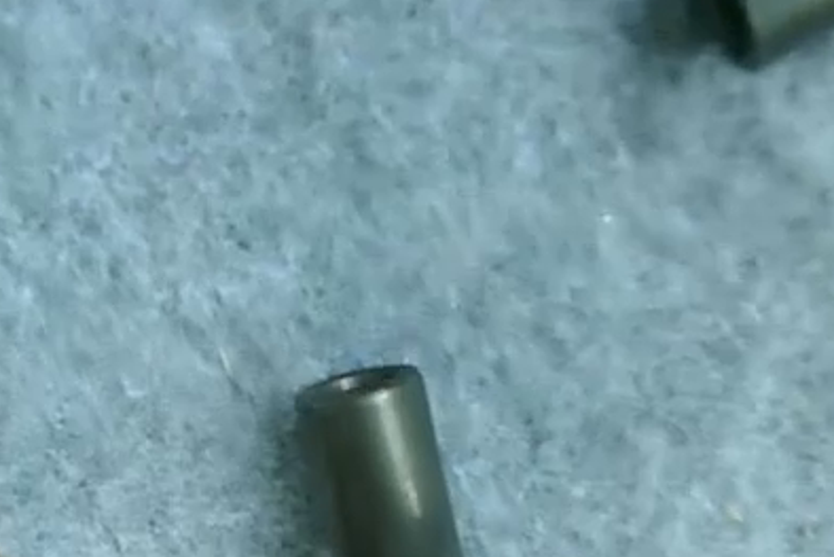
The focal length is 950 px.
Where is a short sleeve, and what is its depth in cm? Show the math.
Pixel: (386, 481)
Edge pixels: (332, 513), (448, 486)
Span in pixels = √((448 − 332)² + (513 − 486)²) = 119 px
Real span ≈ 1.6 cm
Distance from the camera = focal length × real span ÷ span in pixels = 950 × 1.6 ÷ 119 = 12.8 cm
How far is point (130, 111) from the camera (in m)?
0.127
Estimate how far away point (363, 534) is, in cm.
12.8
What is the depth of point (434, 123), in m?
0.126
